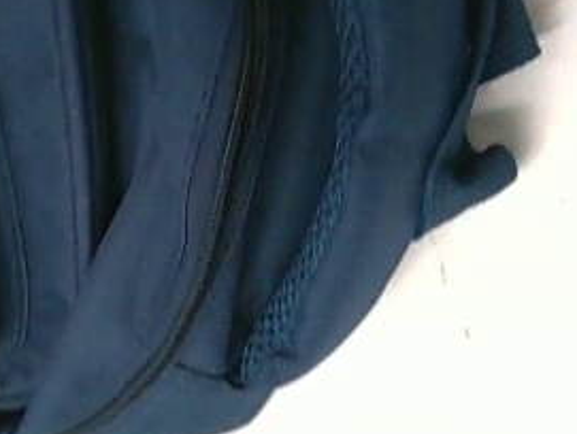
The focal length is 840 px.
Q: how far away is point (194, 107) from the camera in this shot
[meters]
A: about 0.172m
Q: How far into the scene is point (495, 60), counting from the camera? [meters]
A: about 0.198m
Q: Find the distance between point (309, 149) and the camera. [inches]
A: about 7.6in
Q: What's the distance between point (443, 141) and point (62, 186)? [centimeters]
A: about 8.8cm
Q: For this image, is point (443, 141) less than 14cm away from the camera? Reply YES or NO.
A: NO
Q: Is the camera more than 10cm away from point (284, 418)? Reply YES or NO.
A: YES
